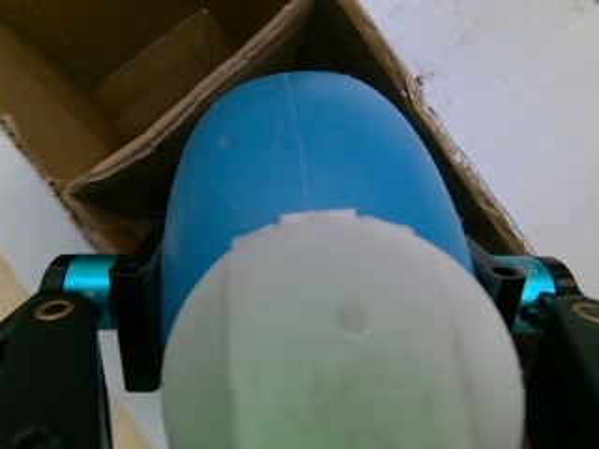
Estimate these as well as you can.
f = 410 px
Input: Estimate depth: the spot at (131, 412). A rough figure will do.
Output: Somewhere near 27 cm.
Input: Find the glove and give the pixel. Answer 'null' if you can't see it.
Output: null
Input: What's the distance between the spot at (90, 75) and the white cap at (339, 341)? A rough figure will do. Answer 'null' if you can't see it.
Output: Just about 26 cm.
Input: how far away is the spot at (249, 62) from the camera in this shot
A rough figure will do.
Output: Roughly 10 cm.
